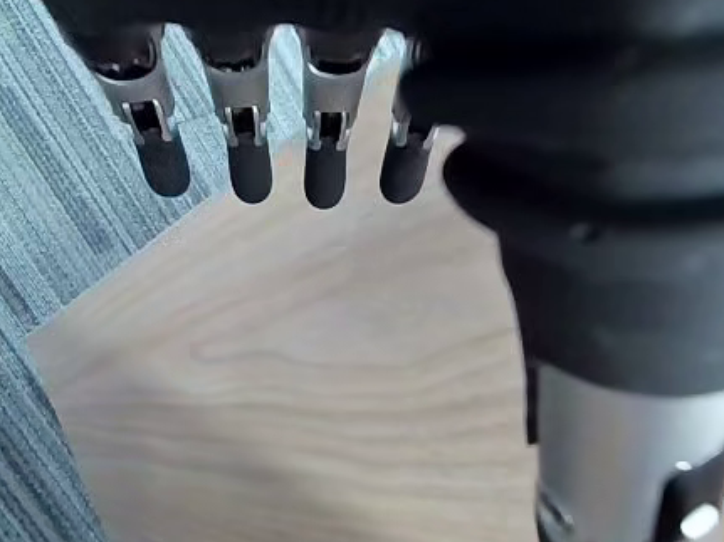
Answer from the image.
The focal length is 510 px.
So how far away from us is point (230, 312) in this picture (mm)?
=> 254 mm
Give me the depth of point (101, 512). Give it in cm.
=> 47.7 cm
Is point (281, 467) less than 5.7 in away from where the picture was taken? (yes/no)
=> No
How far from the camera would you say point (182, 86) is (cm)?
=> 77.7 cm
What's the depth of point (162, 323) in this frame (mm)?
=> 300 mm
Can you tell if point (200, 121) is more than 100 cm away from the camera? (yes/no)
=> No
